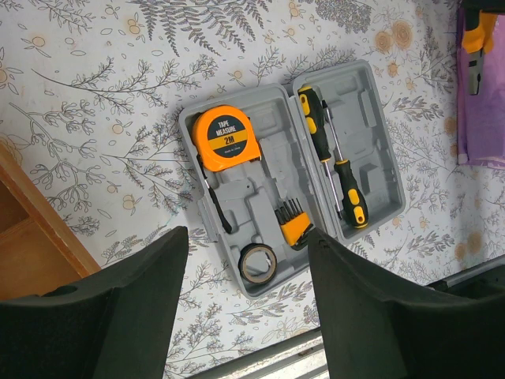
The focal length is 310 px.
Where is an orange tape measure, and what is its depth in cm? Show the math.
Pixel: (225, 141)
Endpoints: (214, 108), (233, 166)
Size in the image = √((233 - 214)² + (166 - 108)²) = 61 px
Real size ≈ 5.6 cm
Distance from the camera = focal length × real size / size in the image = 310 × 5.6 / 61 = 28.5 cm
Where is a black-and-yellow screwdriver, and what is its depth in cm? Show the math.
Pixel: (355, 204)
Endpoints: (323, 100), (361, 227)
Size in the image = √((361 - 323)² + (227 - 100)²) = 133 px
Real size ≈ 15.6 cm
Distance from the camera = focal length × real size / size in the image = 310 × 15.6 / 133 = 36.4 cm
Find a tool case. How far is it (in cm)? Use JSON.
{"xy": [253, 189], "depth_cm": 31.9}
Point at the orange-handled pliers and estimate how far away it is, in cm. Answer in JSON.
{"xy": [479, 23], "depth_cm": 38.7}
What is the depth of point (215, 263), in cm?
31.8
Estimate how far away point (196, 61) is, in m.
0.304
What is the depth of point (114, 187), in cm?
27.6
